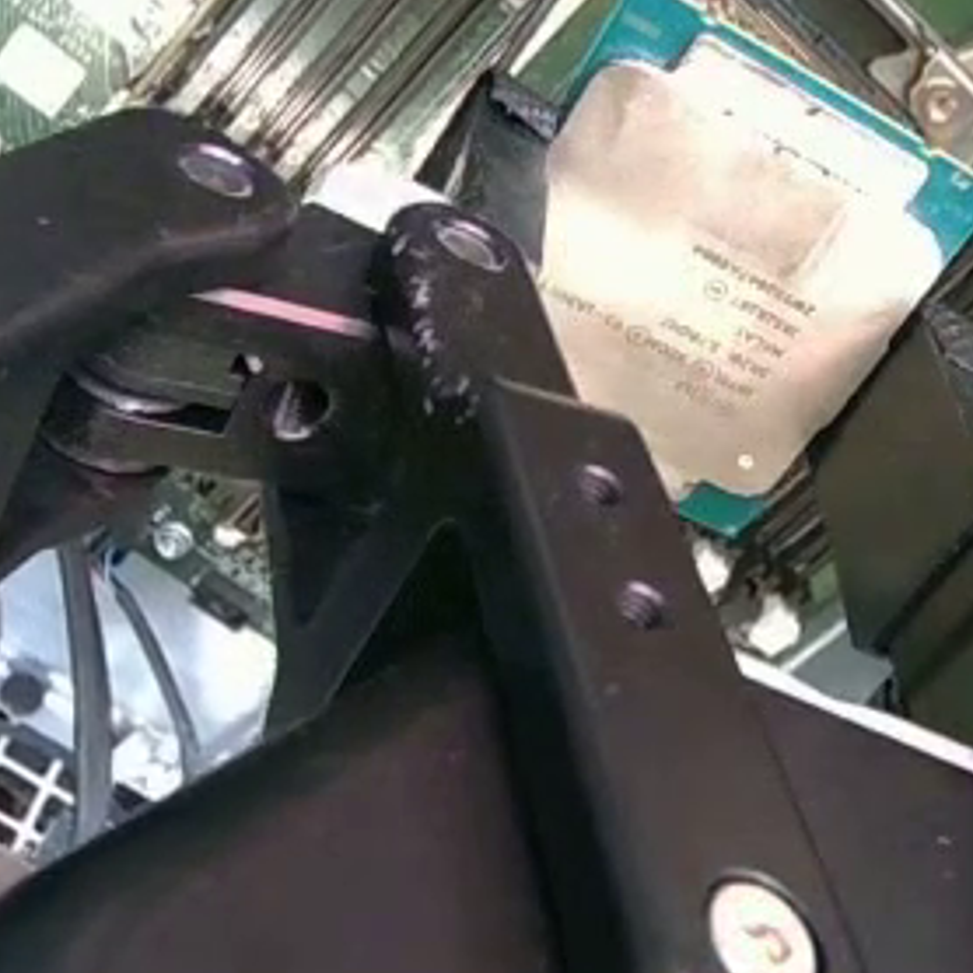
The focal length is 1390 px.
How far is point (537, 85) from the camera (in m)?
0.24
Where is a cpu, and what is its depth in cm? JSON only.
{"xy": [729, 302], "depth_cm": 14.8}
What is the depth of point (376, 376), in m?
0.11
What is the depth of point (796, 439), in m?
0.16
